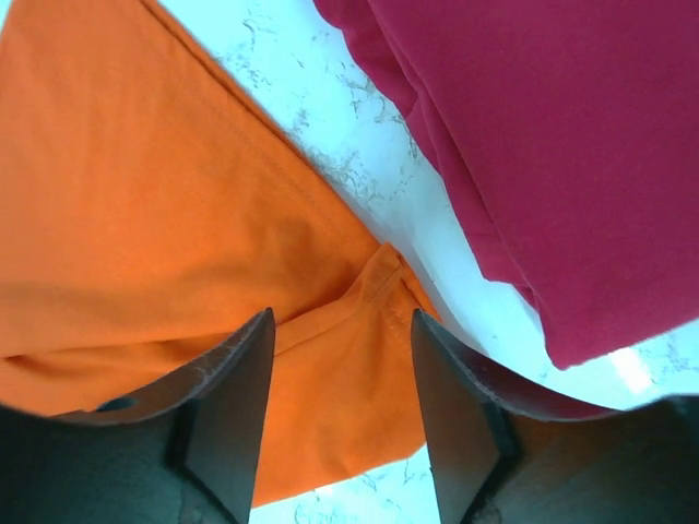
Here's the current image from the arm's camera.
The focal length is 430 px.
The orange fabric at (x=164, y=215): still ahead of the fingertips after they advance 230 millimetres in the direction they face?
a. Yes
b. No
b
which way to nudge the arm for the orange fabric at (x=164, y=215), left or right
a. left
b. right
a
